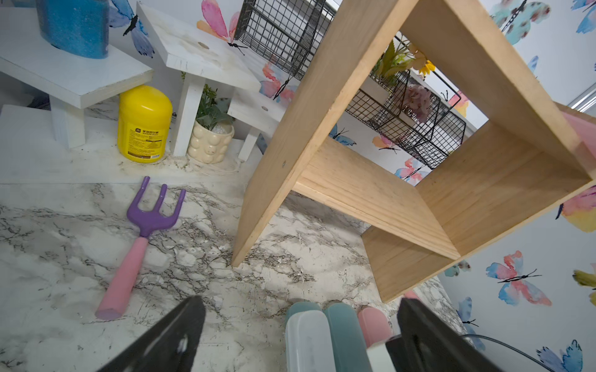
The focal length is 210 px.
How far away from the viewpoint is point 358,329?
15.67 inches

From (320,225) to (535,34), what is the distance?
69.3cm

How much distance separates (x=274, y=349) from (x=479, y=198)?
45.6 centimetres

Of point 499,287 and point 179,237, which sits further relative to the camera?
point 499,287

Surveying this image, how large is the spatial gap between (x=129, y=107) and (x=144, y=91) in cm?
3.3

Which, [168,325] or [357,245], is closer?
[168,325]

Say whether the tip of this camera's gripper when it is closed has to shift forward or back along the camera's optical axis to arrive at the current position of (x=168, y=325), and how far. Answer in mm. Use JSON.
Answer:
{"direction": "back", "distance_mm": 21}

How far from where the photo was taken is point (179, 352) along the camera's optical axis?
0.081m

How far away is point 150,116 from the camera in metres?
0.342

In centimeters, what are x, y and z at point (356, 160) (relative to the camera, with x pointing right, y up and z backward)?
(11.4, 5.6, -42.5)

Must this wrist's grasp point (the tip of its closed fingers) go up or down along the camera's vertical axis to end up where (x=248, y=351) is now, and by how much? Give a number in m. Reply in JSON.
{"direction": "down", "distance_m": 0.170}

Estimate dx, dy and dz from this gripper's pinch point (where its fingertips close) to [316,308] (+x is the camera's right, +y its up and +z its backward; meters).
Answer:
(0.029, -0.157, -0.294)

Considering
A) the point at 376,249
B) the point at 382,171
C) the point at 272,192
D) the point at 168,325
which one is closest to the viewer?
the point at 168,325

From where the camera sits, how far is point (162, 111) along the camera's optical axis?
35.2 centimetres

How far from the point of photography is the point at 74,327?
233 millimetres

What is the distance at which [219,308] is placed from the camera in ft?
1.049

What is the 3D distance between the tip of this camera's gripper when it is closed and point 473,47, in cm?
26.2

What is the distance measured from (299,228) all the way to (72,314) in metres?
0.391

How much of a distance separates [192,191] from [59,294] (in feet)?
0.744

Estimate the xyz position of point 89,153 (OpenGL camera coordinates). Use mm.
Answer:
(-362, 58, -357)

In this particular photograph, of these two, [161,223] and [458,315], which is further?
[458,315]

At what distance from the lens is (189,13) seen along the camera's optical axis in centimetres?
45.7

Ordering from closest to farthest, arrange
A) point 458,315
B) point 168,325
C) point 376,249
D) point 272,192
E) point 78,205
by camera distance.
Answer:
point 168,325 → point 272,192 → point 78,205 → point 376,249 → point 458,315

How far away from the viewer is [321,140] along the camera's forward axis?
229mm

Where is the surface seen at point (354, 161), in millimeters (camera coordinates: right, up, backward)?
(107, 51, -413)

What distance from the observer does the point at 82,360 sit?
221mm

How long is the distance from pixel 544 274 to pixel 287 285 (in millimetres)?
711
